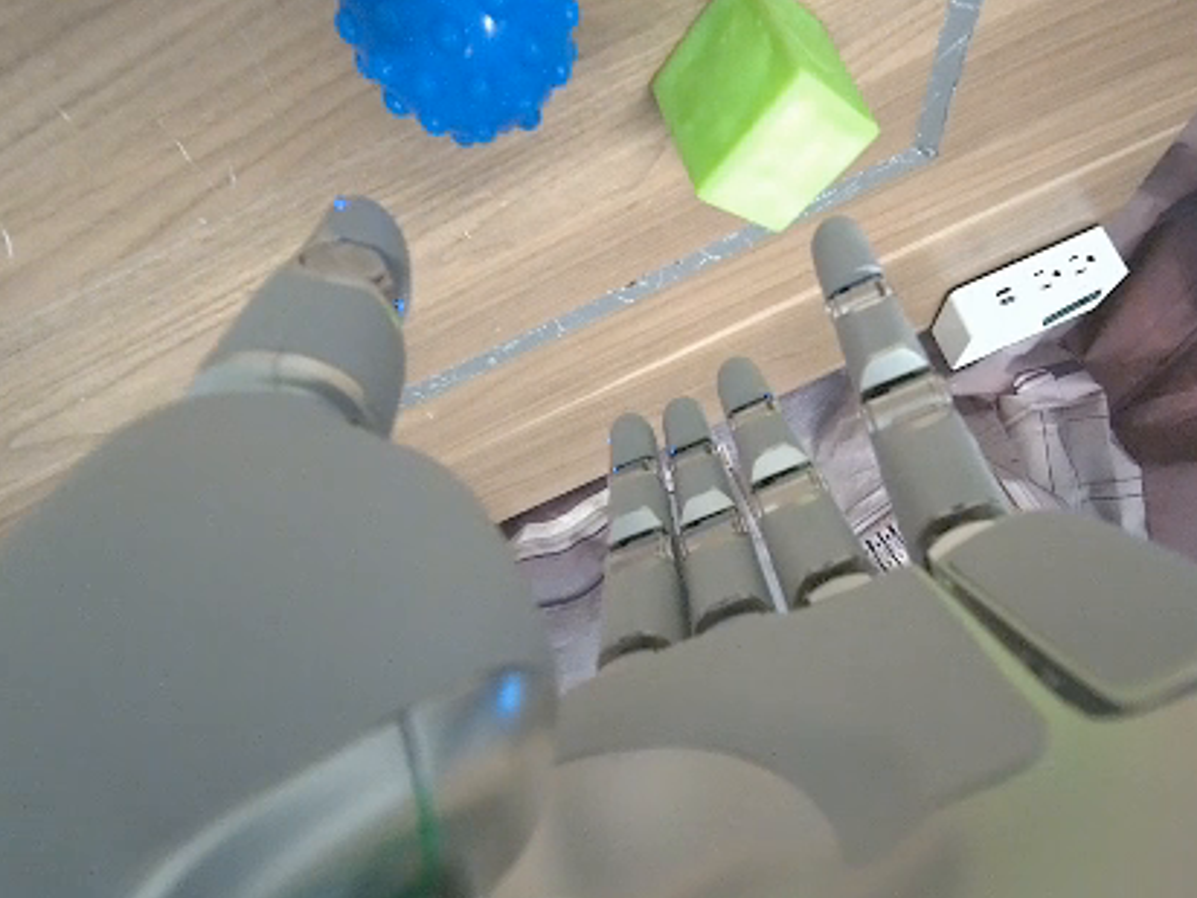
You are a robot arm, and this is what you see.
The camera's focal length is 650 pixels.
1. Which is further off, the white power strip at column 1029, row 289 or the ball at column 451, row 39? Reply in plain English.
Given the white power strip at column 1029, row 289 and the ball at column 451, row 39, the farther one from the lens is the white power strip.
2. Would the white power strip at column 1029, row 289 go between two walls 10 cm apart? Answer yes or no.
Yes
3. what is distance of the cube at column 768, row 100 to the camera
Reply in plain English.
Seen from the camera, the cube at column 768, row 100 lies at a depth of 0.215 m.
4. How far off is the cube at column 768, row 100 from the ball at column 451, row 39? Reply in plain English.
The straight-line distance between the ball at column 451, row 39 and the cube at column 768, row 100 is 0.104 m.
